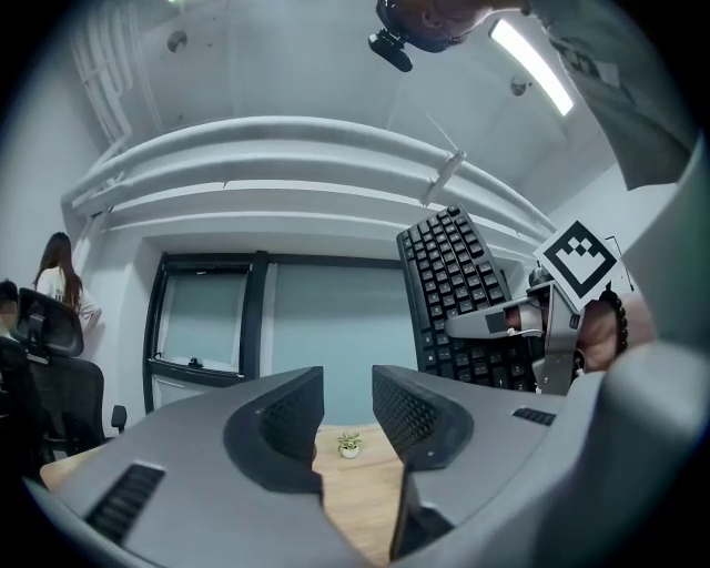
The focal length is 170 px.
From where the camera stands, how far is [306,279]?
119.3 cm

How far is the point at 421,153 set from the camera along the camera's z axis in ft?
2.17

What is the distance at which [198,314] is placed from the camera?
94.1cm

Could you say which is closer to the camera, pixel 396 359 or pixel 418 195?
pixel 418 195

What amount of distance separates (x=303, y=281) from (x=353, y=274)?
0.38 meters

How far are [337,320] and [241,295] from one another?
0.70 m

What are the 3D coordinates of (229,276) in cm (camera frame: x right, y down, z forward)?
(-90.4, -6.0, 106.3)

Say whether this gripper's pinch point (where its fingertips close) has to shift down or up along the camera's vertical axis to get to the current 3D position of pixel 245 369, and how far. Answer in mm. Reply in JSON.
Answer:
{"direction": "down", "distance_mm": 461}

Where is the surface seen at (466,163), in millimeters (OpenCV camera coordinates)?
(633, -678, 707)

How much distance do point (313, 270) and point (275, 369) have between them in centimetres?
74.2

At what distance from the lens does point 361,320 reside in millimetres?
1180

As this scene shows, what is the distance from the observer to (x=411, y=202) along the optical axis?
3.341 ft

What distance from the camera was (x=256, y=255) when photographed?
1084 millimetres

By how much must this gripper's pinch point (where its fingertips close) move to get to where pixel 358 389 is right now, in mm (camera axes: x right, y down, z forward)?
(32, 657, 914)

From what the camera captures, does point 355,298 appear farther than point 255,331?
Yes

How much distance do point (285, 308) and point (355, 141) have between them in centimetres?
105.0

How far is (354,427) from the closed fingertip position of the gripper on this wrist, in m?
0.81

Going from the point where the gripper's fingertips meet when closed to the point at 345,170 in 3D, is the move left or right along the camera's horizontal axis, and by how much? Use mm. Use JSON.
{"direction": "left", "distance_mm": 46}

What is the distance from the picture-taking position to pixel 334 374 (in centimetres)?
102.8

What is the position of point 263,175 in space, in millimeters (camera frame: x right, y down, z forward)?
(-462, -565, 717)

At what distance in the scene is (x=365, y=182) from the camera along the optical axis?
32.86 inches

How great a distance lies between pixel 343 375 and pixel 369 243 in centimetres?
89.7

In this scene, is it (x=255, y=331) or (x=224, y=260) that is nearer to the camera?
(x=255, y=331)

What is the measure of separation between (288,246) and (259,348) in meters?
0.70

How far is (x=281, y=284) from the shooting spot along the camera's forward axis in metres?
1.14
